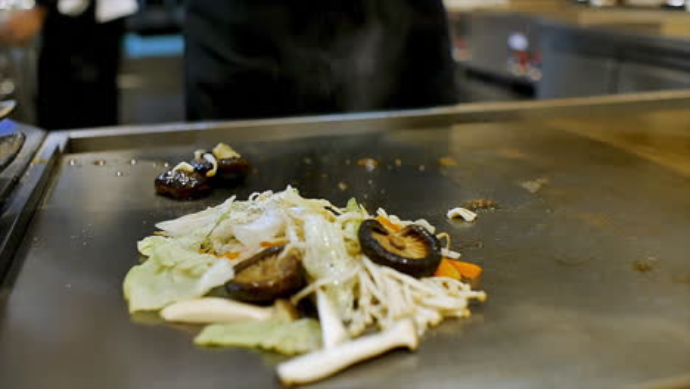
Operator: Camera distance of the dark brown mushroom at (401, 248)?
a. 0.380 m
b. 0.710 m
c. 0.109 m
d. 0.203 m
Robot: b
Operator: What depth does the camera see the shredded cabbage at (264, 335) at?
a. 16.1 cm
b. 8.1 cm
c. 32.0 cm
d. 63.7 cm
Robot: d
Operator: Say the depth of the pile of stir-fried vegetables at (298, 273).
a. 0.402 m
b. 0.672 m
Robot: b
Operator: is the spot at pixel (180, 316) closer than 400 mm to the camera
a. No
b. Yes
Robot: a
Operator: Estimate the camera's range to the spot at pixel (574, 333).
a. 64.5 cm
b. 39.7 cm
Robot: a
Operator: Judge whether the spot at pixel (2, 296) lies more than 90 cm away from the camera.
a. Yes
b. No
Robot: b
